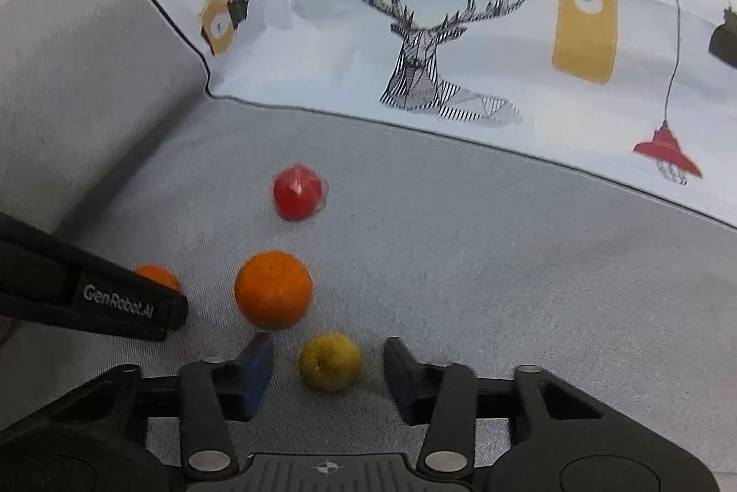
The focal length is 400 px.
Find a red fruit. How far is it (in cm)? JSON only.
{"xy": [299, 193], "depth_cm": 23.7}
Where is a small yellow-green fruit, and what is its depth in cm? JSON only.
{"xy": [331, 362], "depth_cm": 16.8}
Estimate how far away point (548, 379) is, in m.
0.082
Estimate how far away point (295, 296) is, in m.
0.191
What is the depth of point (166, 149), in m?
0.313
